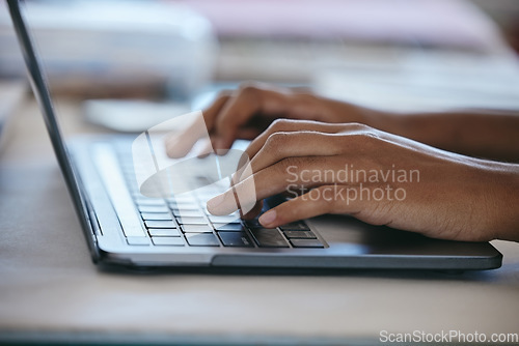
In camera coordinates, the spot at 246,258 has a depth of 45.2 cm.
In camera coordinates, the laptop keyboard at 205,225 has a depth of 48.3 cm.
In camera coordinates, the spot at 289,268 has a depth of 45.9 cm.
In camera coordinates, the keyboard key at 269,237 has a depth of 47.5 cm.
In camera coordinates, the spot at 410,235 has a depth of 48.9 cm.
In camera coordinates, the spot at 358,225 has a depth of 50.1 cm.
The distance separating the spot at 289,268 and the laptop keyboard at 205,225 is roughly 5.5 cm.
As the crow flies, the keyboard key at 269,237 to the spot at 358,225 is 5.7 cm.
